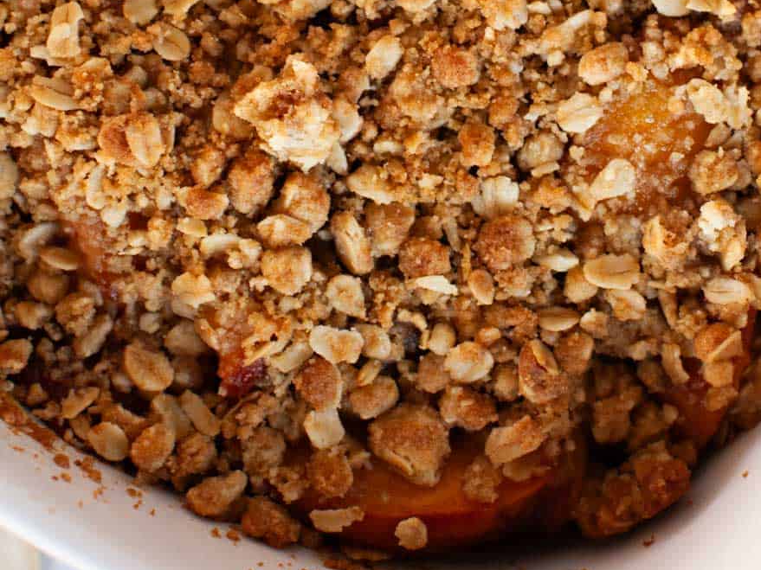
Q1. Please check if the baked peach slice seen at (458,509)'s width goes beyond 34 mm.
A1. no

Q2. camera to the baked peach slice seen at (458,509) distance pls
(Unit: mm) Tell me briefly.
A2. In camera coordinates, the baked peach slice seen at (458,509) has a depth of 408 mm.

